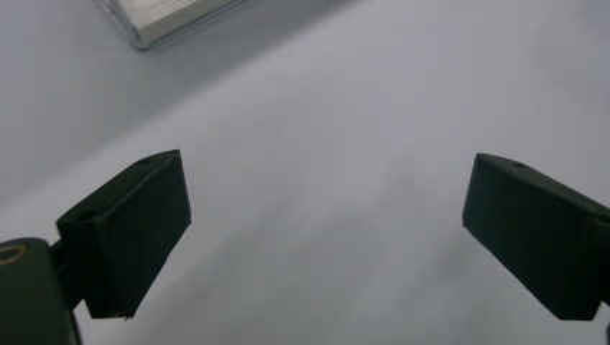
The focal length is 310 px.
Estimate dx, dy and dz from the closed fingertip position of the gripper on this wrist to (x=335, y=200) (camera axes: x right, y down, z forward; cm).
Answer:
(0.3, 1.0, 2.4)

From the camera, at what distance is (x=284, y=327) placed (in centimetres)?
11.3

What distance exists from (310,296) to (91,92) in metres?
0.154

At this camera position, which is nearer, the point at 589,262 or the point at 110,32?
the point at 589,262

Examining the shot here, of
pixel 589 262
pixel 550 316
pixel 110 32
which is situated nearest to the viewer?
pixel 589 262

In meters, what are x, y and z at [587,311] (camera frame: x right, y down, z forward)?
(0.060, 0.029, 0.066)

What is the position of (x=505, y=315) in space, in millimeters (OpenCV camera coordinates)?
(73, 52, 113)

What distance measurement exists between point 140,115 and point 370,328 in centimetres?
14.5

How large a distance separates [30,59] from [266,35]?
0.135 m

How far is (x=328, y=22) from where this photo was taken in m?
0.186

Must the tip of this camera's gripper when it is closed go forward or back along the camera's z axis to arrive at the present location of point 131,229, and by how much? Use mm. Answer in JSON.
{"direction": "back", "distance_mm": 42}

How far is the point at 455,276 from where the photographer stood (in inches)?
4.71

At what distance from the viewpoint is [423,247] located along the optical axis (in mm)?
125

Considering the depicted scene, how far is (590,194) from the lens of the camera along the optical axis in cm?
13.4

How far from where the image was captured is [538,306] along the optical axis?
0.115 m

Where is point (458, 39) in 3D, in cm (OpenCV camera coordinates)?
(8.8, -7.6, 17.8)

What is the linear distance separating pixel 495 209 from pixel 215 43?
16.4 centimetres

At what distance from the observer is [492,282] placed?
0.118 metres

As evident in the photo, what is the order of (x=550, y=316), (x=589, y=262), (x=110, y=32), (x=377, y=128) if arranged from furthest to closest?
(x=110, y=32) → (x=377, y=128) → (x=550, y=316) → (x=589, y=262)

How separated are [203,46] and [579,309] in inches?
7.52

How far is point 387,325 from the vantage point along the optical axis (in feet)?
0.369

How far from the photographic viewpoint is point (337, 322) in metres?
0.113

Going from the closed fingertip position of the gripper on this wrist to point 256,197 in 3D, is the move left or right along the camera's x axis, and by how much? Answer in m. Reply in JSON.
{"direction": "left", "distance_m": 0.031}

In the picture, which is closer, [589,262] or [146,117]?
[589,262]

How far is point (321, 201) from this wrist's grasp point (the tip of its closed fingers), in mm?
26

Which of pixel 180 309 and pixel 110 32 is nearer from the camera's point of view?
pixel 180 309

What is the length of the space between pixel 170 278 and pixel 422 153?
0.121m
